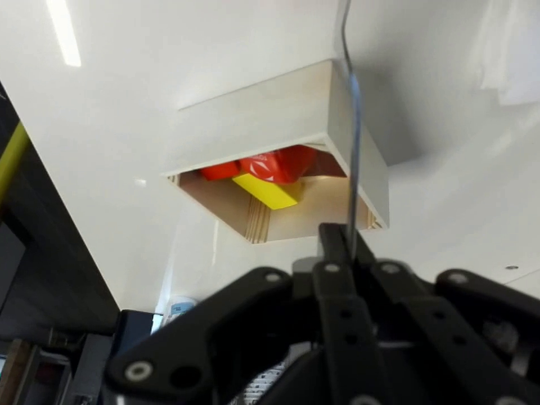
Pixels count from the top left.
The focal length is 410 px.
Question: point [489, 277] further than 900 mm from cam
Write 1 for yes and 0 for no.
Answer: 0

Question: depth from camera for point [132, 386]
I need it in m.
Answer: About 0.080 m

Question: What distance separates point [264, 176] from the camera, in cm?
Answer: About 29.7 cm

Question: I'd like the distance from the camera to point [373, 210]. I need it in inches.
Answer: About 12.2 in

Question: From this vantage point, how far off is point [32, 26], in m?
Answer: About 0.271 m

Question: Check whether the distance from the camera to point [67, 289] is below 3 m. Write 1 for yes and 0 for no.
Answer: 0

